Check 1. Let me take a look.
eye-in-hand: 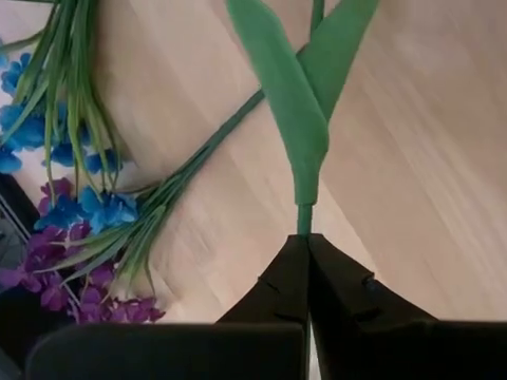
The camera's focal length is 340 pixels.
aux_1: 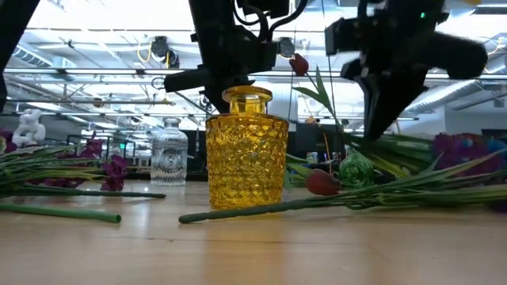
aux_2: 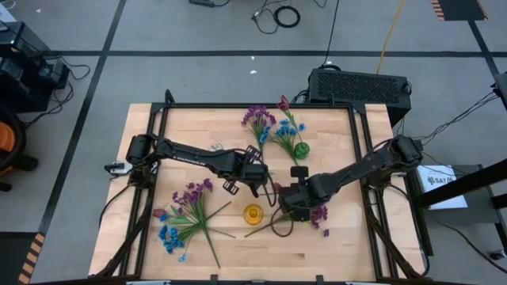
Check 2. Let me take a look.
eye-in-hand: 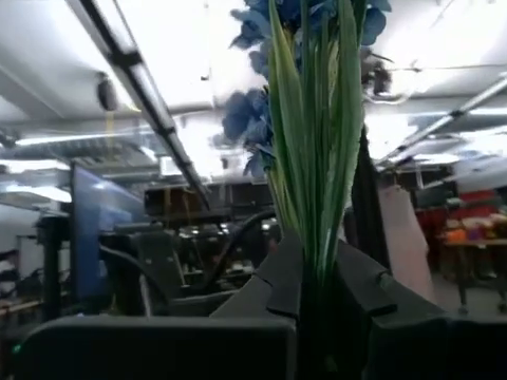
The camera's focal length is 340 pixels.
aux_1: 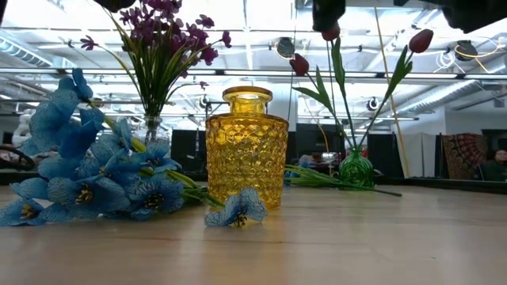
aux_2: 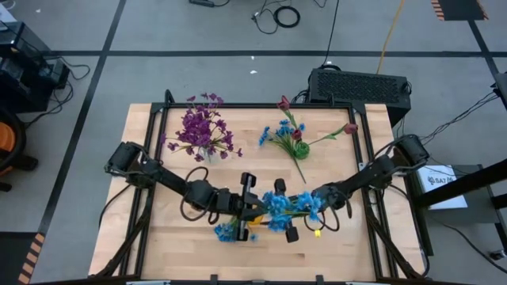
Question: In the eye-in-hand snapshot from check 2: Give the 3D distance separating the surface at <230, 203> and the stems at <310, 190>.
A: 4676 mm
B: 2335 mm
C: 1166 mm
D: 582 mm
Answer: A

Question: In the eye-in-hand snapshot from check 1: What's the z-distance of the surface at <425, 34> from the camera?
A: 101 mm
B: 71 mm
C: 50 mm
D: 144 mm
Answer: D

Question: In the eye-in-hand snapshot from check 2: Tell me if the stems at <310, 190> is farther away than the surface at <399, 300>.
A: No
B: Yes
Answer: B

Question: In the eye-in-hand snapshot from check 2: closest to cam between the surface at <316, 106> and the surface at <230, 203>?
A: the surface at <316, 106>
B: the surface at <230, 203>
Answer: A

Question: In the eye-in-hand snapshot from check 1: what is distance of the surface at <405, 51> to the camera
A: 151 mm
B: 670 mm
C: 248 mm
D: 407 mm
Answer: A

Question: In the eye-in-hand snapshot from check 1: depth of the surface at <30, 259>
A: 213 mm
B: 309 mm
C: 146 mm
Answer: B

